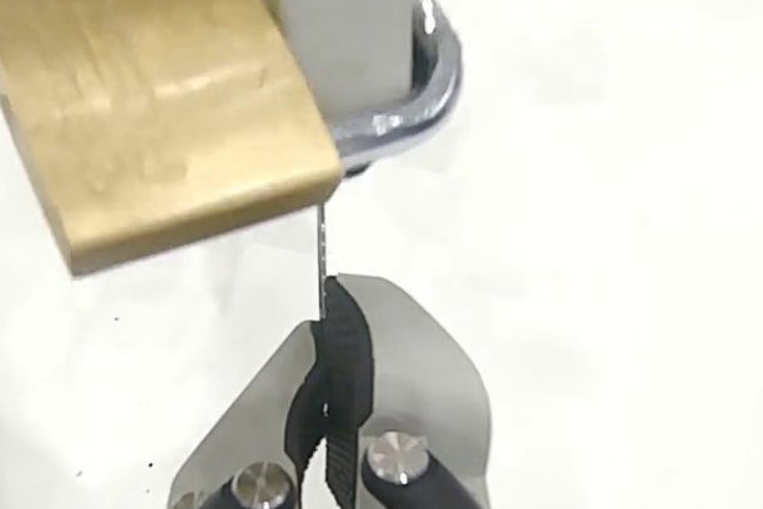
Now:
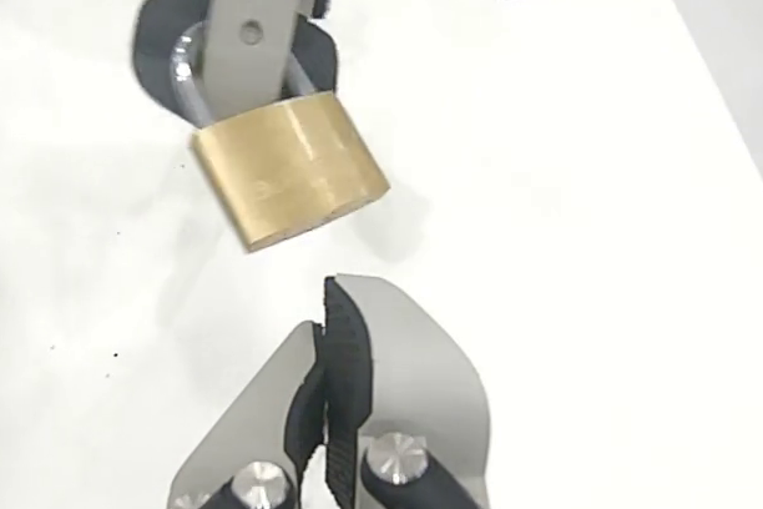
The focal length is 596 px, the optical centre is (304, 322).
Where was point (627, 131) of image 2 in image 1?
[709, 15]
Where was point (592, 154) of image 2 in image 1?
[672, 57]
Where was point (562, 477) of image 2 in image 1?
[717, 487]
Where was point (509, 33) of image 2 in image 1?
out of view
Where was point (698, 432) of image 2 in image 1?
out of view
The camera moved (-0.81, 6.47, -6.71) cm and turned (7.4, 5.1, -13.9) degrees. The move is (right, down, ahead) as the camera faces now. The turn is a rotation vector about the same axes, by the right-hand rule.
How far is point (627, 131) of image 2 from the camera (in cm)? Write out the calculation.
In image 1: (709, 15)
Lens distortion: too large to triangulate
Depth by eye ~ 42.5 cm
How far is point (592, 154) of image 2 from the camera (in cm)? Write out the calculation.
In image 1: (672, 57)
Lens distortion: too large to triangulate
Depth by eye ~ 41.4 cm
